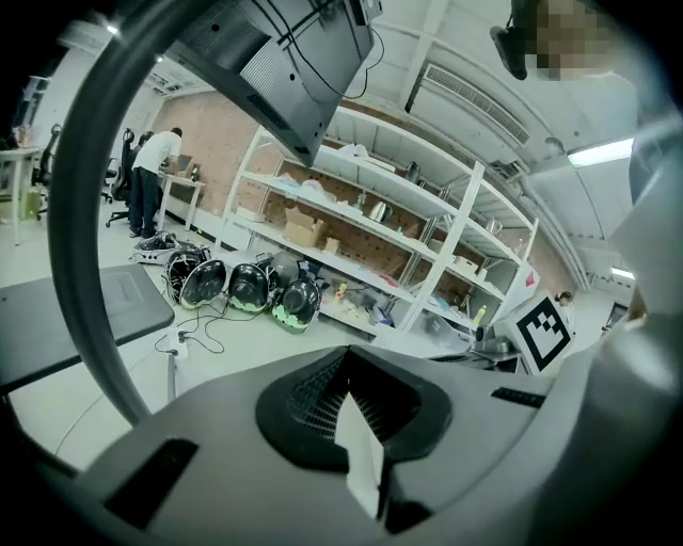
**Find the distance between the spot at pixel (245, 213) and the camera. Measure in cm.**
132.8

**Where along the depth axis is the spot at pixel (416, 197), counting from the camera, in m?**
1.277

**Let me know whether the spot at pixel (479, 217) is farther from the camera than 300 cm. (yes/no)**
No.

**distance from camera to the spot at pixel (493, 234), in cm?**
123.3

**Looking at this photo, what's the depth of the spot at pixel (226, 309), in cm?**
102.5

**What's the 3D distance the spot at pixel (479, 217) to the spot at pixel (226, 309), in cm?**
291.8

